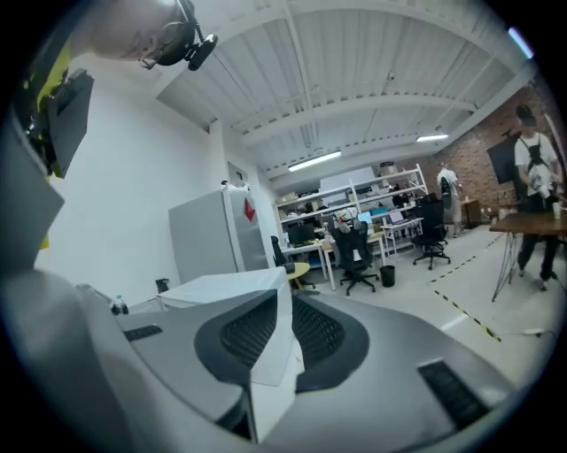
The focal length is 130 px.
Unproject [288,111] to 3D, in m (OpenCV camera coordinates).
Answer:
(0.078, -1.796, 1.786)

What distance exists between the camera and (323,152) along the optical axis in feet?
10.816

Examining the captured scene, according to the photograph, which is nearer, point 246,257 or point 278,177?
point 246,257

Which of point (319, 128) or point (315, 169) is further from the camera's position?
point (315, 169)

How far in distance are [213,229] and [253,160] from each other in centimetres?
212.1

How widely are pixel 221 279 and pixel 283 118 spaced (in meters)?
2.441

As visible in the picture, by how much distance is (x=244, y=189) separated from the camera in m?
1.832

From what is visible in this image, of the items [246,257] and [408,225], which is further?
[408,225]

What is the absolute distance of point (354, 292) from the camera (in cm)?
183.5

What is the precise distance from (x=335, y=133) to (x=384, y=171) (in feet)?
5.293

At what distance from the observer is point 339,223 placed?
5.699 ft

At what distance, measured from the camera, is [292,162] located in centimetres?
359.0

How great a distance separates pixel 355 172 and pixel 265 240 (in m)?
4.066

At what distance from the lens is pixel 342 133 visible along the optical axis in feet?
8.262

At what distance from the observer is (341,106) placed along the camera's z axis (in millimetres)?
1615

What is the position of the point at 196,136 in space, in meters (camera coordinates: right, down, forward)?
(-1.096, -1.104, 1.346)

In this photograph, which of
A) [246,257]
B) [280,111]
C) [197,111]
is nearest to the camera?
[246,257]

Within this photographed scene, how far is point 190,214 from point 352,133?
344.2cm

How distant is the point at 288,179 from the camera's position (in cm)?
399.8

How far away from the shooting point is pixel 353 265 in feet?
5.764

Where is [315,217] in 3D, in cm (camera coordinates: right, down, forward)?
(92.5, -20.3, 379.8)

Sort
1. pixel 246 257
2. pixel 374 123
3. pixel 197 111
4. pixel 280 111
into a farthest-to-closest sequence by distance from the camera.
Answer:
pixel 374 123 → pixel 280 111 → pixel 197 111 → pixel 246 257

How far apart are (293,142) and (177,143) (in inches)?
90.70
